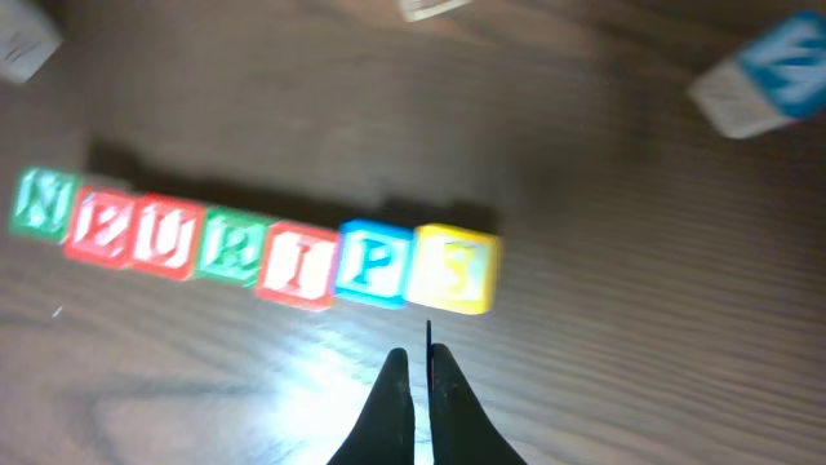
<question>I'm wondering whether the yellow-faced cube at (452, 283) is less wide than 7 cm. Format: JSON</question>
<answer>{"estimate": true}</answer>
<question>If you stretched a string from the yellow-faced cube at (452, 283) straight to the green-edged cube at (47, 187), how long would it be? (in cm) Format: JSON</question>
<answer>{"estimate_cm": 18.0}</answer>
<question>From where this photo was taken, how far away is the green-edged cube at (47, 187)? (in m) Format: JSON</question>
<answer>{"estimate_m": 0.181}</answer>
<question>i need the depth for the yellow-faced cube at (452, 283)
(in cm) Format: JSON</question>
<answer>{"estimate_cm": 16.0}</answer>
